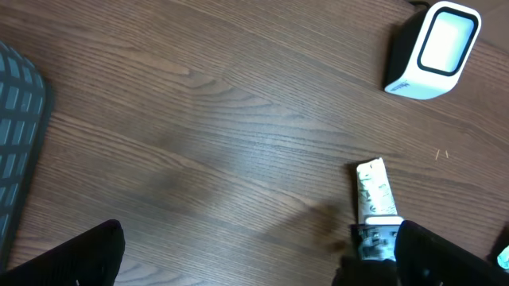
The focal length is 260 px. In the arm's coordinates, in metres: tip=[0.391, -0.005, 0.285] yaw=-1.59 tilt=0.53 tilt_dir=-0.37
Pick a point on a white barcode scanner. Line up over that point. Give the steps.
White barcode scanner: pixel (435, 39)
Where the gripper would land: (215, 173)
Error right in the picture ≈ 0.299 m
Error up in the picture ≈ 0.192 m
Picture right, in the arm's axes = (cos(yaw), sin(yaw)) = (cos(-1.59), sin(-1.59)) = (-0.019, -1.000)
Picture up, in the arm's axes = (-sin(yaw), cos(yaw)) = (1.000, -0.019)
Move = error right × picture right + error up × picture up = 0.299 × (-0.019, -1.000) + 0.192 × (1.000, -0.019) = (0.186, -0.303) m
Goal = tip + move = (0.391, -0.005) + (0.186, -0.303) = (0.577, -0.308) m
Length of the move = √(0.186² + (-0.303)²) = 0.356 m
Lined up before the move (within 0.02 m)? 0.356 ≥ 0.02, so no
